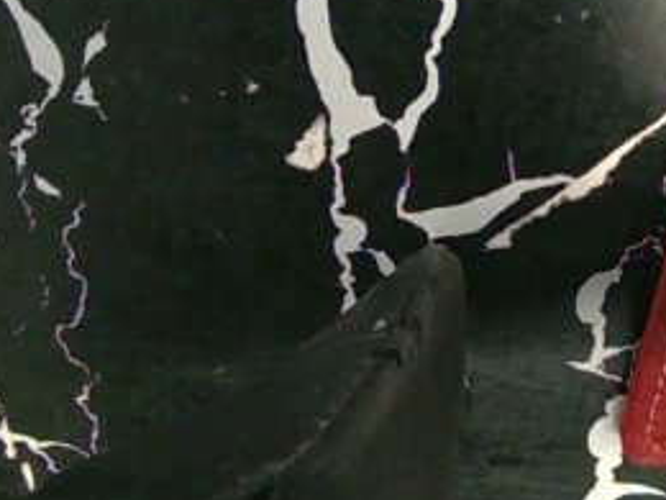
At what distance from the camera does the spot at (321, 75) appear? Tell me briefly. 5.4 in, roughly.
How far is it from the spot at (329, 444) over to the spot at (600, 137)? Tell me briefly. Around 2.8 in, point to point.
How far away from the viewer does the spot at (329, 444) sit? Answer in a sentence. It's about 3.4 in away.
